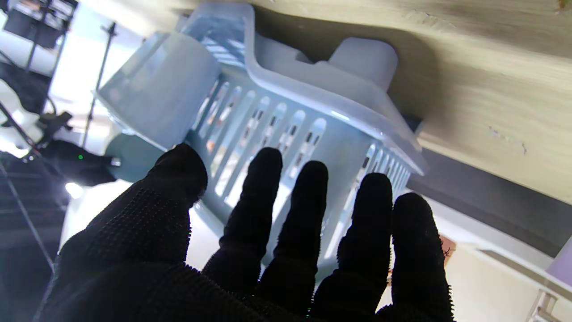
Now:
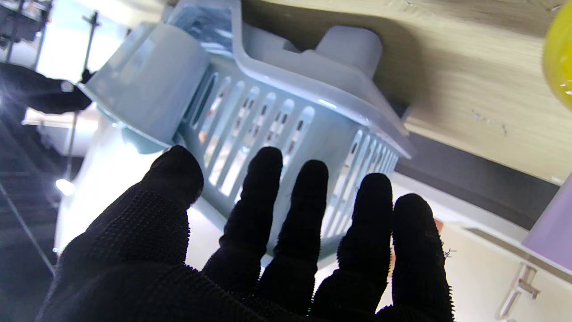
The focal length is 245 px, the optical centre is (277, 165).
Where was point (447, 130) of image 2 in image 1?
[463, 147]
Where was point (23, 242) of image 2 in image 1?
[30, 243]
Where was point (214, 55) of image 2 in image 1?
[226, 65]
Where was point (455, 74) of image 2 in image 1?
[473, 90]
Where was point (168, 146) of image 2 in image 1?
hidden
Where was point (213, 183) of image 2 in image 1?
[219, 193]
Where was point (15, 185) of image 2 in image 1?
[26, 187]
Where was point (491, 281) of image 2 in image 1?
[507, 307]
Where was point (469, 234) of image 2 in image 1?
[484, 256]
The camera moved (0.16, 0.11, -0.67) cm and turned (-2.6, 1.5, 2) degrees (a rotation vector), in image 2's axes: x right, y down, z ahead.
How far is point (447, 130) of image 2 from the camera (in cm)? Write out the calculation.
Same point in image 1: (463, 147)
Lens distortion: small
Corrected for the turn = (463, 147) rotated by (2.6, -1.5, -2) degrees = (453, 130)
Shift in x = 453 − 447 = 6 px, too small to triangulate
Depth ≈ 36.7 cm
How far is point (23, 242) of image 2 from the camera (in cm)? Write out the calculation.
Same point in image 1: (30, 243)
Lens distortion: too large to triangulate
Depth ≈ 258.4 cm
